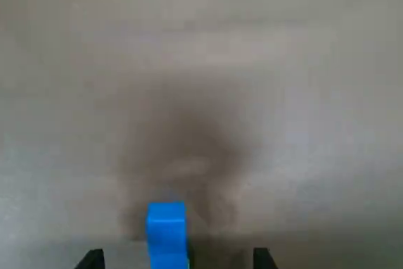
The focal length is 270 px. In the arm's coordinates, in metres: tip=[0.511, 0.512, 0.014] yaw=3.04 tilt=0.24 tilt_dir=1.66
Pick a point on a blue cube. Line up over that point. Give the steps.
Blue cube: at (165, 232)
Spot straight below the gripper: (181, 251)
Offset right in the picture ≈ -0.007 m
Offset up in the picture ≈ 0.026 m
Picture right, in the arm's axes = (cos(yaw), sin(yaw)) = (cos(3.04), sin(3.04)) = (-0.995, 0.101)
Picture up, in the arm's axes = (-sin(yaw), cos(yaw)) = (-0.101, -0.995)
Move = offset right × picture right + offset up × picture up = -0.007 × (-0.995, 0.101) + 0.026 × (-0.101, -0.995) = (0.004, -0.027) m
Goal = tip + move = (0.511, 0.512) + (0.004, -0.027) = (0.515, 0.485) m
Length of the move = √(0.004² + (-0.027)²) = 0.027 m
Lined up before moving (within 0.02 m)? 0.027 ≥ 0.02, so no
